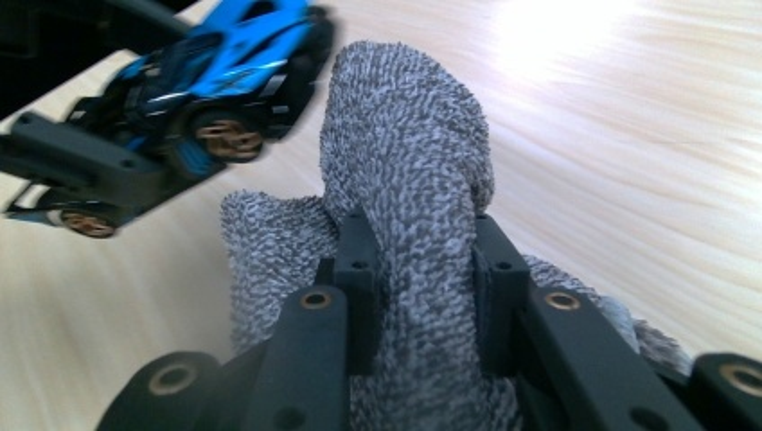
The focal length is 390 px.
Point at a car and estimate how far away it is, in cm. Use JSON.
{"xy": [211, 96], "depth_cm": 11.2}
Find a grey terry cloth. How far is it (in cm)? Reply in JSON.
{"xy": [405, 166], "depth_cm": 8.6}
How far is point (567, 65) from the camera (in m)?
0.262
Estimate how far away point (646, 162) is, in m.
0.207
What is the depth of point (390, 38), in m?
0.324
